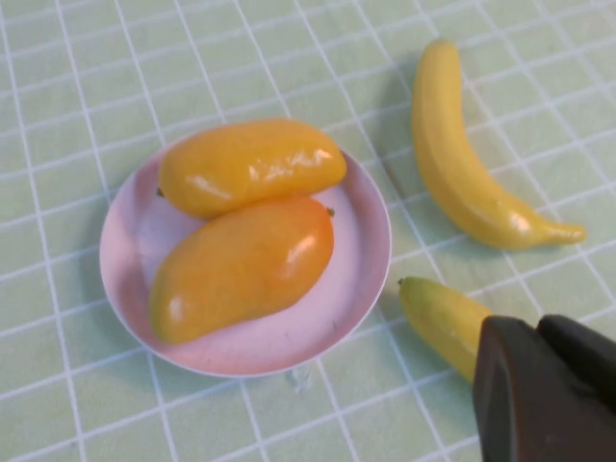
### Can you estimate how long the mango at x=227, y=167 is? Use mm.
112

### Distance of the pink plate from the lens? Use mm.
387

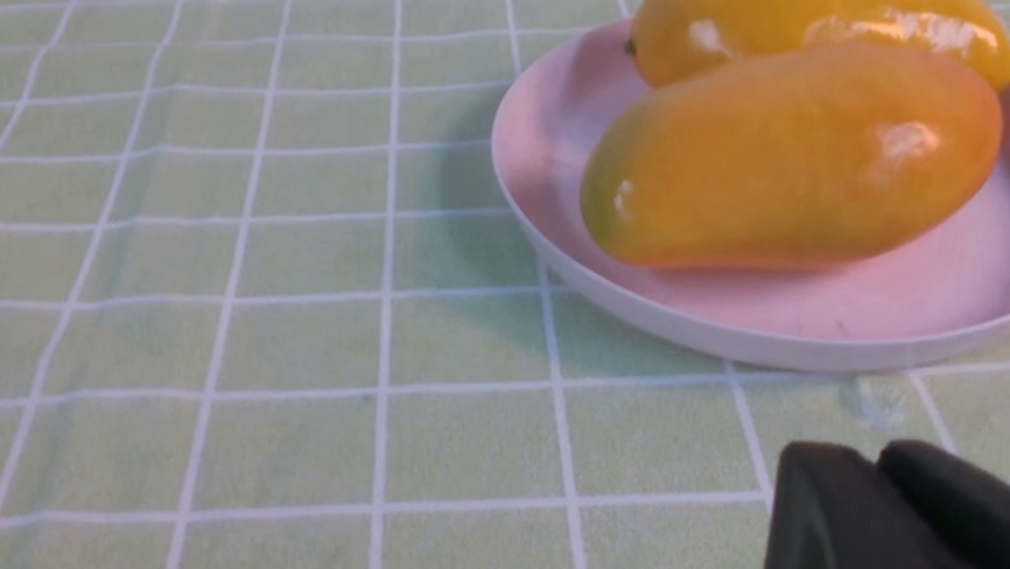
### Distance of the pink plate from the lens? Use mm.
303

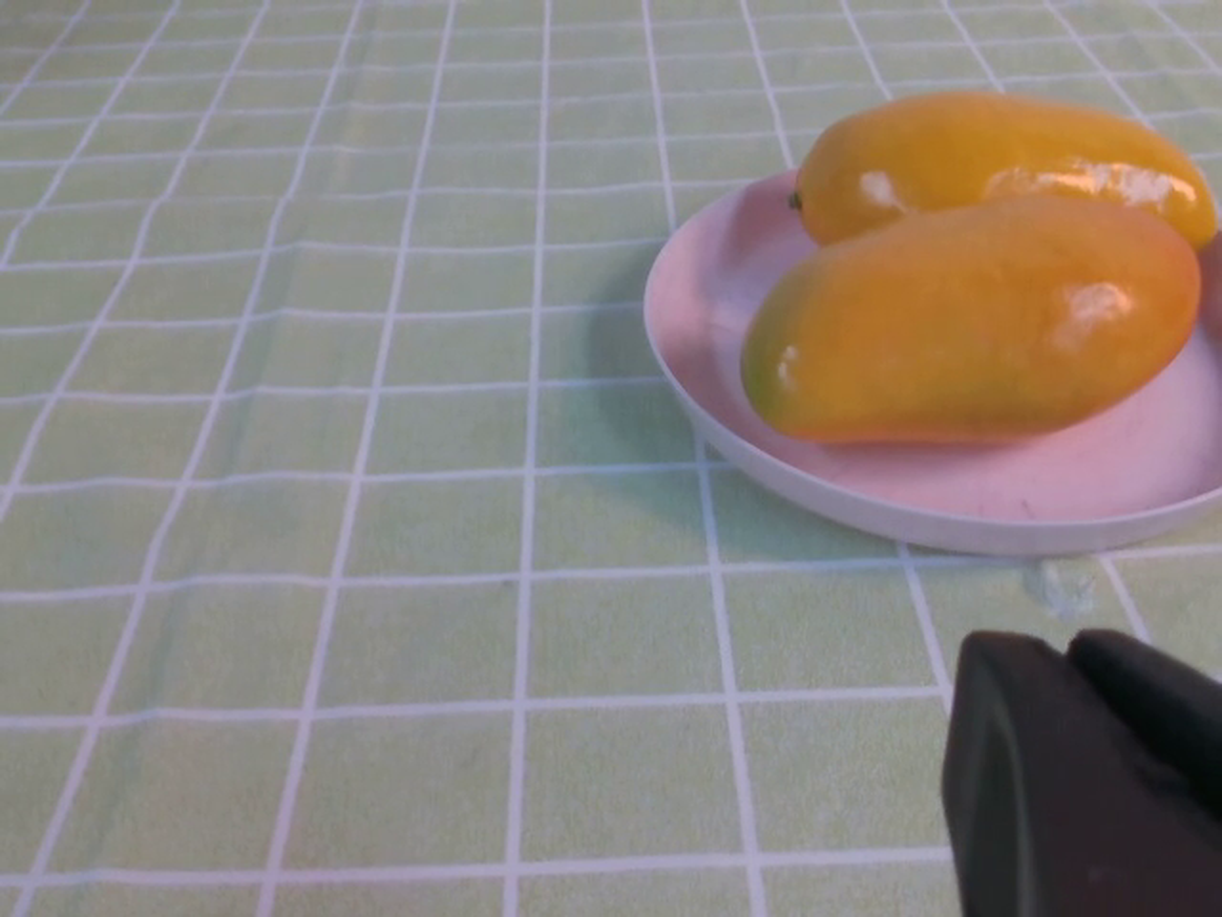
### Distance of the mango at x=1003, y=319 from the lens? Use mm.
274

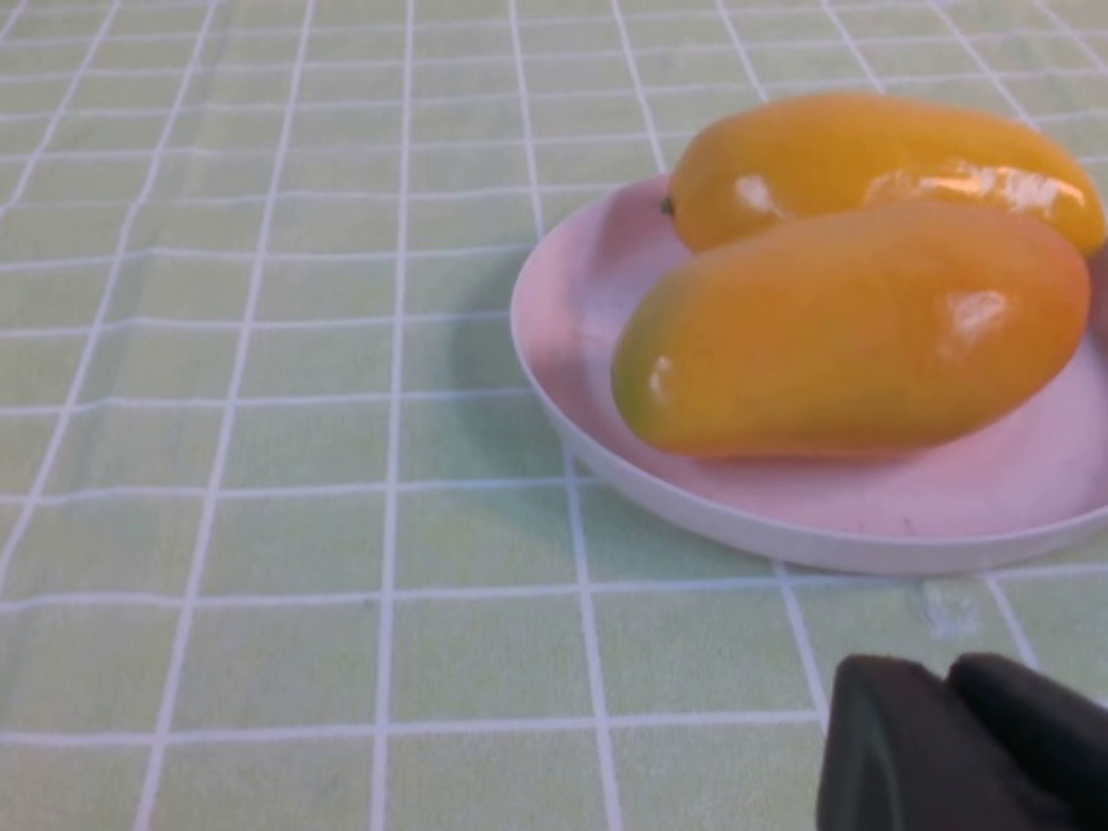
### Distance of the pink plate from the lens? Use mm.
302

